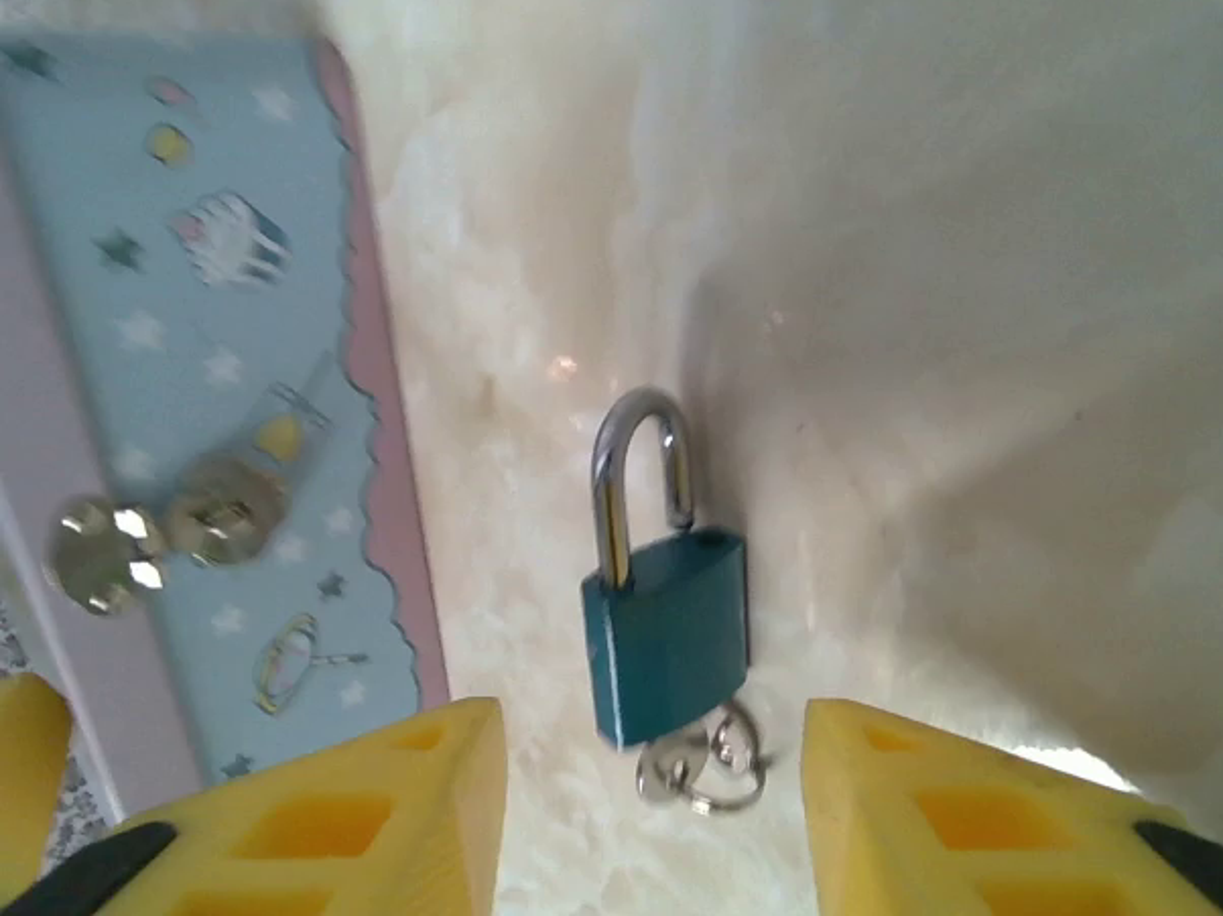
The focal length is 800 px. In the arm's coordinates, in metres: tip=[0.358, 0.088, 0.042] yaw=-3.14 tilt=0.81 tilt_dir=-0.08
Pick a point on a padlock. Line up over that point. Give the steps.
Padlock: pixel (669, 634)
Spot straight below the gripper: (809, 630)
Gap right in the picture ≈ -0.011 m
Gap up in the picture ≈ 0.002 m
Picture right, in the arm's axes = (cos(yaw), sin(yaw)) = (cos(-3.14), sin(-3.14)) = (-1.000, -0.002)
Picture up, in the arm's axes = (-sin(yaw), cos(yaw)) = (0.002, -1.000)
Move = gap right × picture right + gap up × picture up = -0.011 × (-1.000, -0.002) + 0.002 × (0.002, -1.000) = (0.011, -0.002) m
New position = tip + move = (0.358, 0.088) + (0.011, -0.002) = (0.369, 0.086) m
Length of the move = √(0.011² + (-0.002)²) = 0.011 m
Lined up before the move (within 0.02 m)? 0.011 < 0.02, so yes
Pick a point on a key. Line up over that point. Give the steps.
Key: pixel (695, 762)
Spot straight below the gripper: (809, 630)
Gap right in the picture ≈ -0.019 m
Gap up in the picture ≈ -0.036 m
Picture right, in the arm's axes = (cos(yaw), sin(yaw)) = (cos(-3.14), sin(-3.14)) = (-1.000, -0.002)
Picture up, in the arm's axes = (-sin(yaw), cos(yaw)) = (0.002, -1.000)
Move = gap right × picture right + gap up × picture up = -0.019 × (-1.000, -0.002) + (-0.036) × (0.002, -1.000) = (0.019, 0.036) m
New position = tip + move = (0.358, 0.088) + (0.019, 0.036) = (0.377, 0.124) m
Length of the move = √(0.019² + 0.036²) = 0.041 m
Lined up before the move (within 0.02 m)? 0.041 ≥ 0.02, so no
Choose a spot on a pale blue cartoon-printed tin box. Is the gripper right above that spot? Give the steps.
Pale blue cartoon-printed tin box: pixel (206, 409)
Spot straight below the gripper: (809, 630)
Gap right in the picture ≈ -0.107 m
Gap up in the picture ≈ 0.015 m
Picture right, in the arm's axes = (cos(yaw), sin(yaw)) = (cos(-3.14), sin(-3.14)) = (-1.000, -0.002)
Picture up, in the arm's axes = (-sin(yaw), cos(yaw)) = (0.002, -1.000)
Move = gap right × picture right + gap up × picture up = -0.107 × (-1.000, -0.002) + 0.015 × (0.002, -1.000) = (0.107, -0.015) m
New position = tip + move = (0.358, 0.088) + (0.107, -0.015) = (0.465, 0.073) m
Length of the move = √(0.107² + (-0.015)²) = 0.108 m
Lined up (within 0.02 m)? 0.108 ≥ 0.02, so no
